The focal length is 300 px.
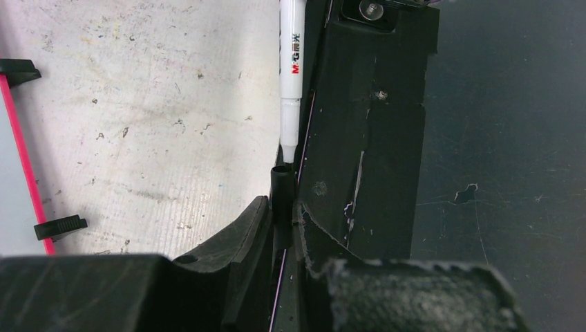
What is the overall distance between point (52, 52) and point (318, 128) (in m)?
0.286

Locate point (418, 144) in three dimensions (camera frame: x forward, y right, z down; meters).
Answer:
(0.344, 0.147, -0.030)

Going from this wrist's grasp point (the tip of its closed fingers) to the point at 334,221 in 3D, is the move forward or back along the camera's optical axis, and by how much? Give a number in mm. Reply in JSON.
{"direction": "forward", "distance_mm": 169}

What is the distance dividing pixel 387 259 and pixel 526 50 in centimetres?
33.1

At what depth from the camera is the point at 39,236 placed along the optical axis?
0.238m

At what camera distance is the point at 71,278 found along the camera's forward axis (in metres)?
0.032

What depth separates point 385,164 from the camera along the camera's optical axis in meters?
0.335

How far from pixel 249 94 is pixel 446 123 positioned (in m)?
0.233

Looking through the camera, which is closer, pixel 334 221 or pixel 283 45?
pixel 283 45

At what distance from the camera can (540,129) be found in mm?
370

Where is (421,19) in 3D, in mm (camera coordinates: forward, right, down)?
(370, 162, -187)

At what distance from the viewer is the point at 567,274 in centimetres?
34.7

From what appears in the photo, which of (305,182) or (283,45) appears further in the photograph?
(305,182)

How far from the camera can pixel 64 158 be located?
29.0 centimetres

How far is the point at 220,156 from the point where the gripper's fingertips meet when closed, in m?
0.179

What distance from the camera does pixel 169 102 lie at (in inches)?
12.30

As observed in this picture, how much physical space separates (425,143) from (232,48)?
24.4 centimetres

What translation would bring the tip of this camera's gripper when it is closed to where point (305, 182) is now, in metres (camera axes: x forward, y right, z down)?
(0.173, 0.021, -0.004)

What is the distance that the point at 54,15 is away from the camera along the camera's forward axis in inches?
12.15

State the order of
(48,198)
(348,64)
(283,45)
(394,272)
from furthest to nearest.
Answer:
(348,64) → (48,198) → (283,45) → (394,272)

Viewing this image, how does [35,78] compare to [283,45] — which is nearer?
[283,45]

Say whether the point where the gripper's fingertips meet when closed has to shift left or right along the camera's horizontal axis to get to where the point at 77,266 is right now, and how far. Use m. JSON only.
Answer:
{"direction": "left", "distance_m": 0.019}

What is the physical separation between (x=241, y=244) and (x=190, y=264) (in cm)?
2.0

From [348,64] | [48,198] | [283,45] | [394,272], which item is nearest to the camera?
[394,272]

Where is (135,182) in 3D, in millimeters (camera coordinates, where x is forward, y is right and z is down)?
(296, -155, 13)

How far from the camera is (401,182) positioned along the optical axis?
0.335 meters

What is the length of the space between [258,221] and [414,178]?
0.276m
